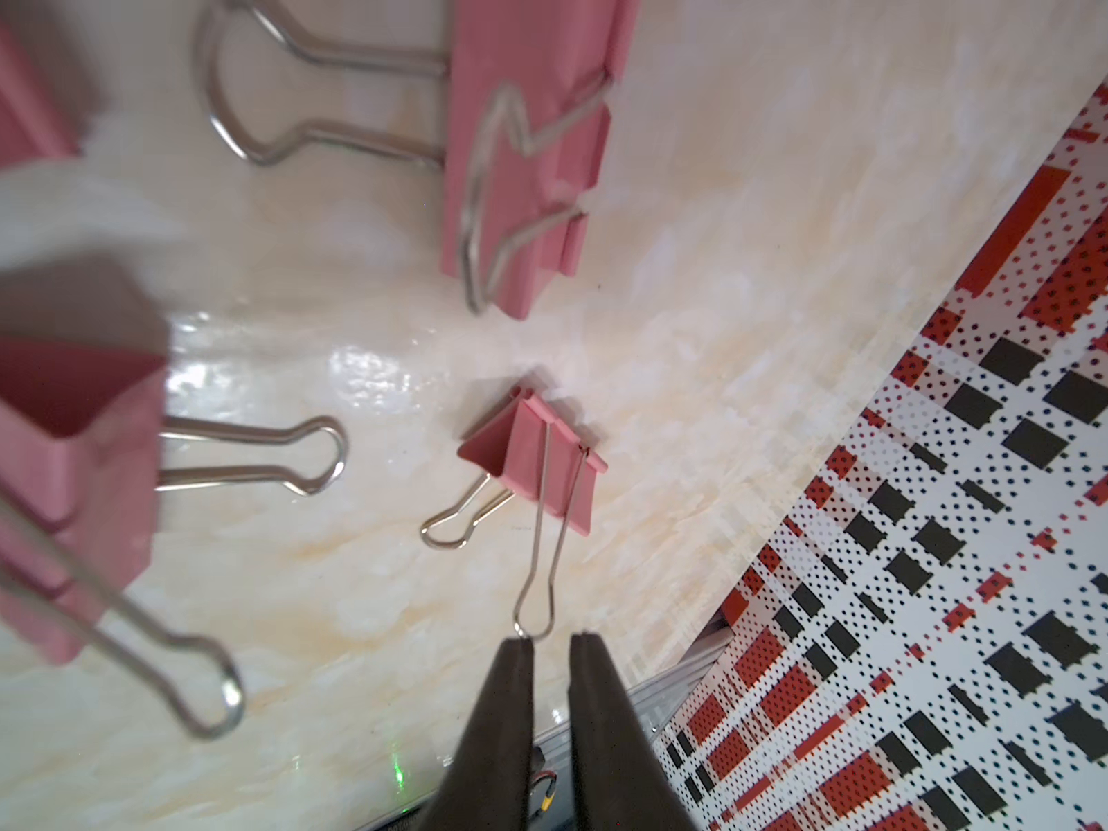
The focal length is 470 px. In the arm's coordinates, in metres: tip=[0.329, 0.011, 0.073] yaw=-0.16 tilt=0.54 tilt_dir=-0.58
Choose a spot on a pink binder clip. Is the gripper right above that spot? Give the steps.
Pink binder clip: at (23, 428)
Spot straight below the gripper: (447, 465)
Error right in the picture ≈ -0.062 m
Error up in the picture ≈ 0.057 m
Picture right, in the arm's axes = (cos(yaw), sin(yaw)) = (cos(-0.16), sin(-0.16)) = (0.987, -0.159)
Picture up, in the arm's axes = (-sin(yaw), cos(yaw)) = (0.159, 0.987)
Move = error right × picture right + error up × picture up = -0.062 × (0.987, -0.159) + 0.057 × (0.159, 0.987) = (-0.052, 0.066) m
New position = tip + move = (0.329, 0.011) + (-0.052, 0.066) = (0.277, 0.077) m
Distance to move = √((-0.052)² + 0.066²) = 0.084 m
Lined up (within 0.02 m)? 0.084 ≥ 0.02, so no
